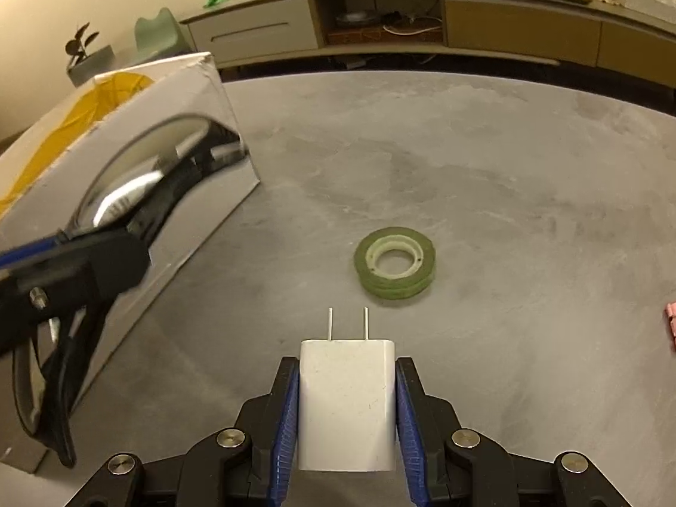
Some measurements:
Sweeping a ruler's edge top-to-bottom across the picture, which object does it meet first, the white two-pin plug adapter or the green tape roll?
The green tape roll.
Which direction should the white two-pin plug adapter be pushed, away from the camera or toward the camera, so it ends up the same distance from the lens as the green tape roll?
Away from the camera.
